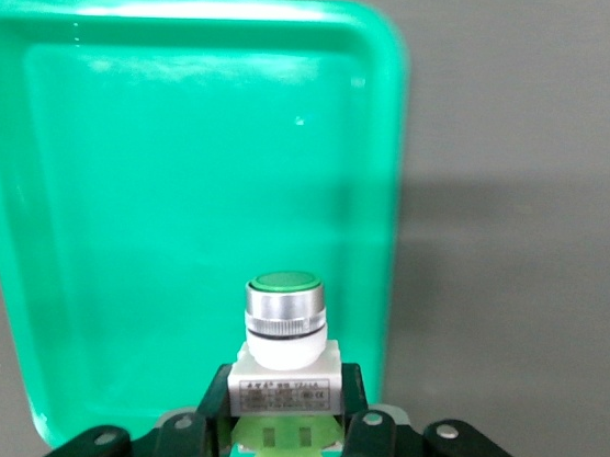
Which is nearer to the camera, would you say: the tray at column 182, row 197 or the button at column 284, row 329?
The button.
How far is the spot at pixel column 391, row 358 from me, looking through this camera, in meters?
0.331m.
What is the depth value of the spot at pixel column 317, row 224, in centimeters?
30.2cm.
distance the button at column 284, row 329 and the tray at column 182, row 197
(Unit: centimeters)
18.9cm.
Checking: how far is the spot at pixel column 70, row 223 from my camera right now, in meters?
0.311m.
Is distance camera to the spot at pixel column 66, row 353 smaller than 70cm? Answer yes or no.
Yes.
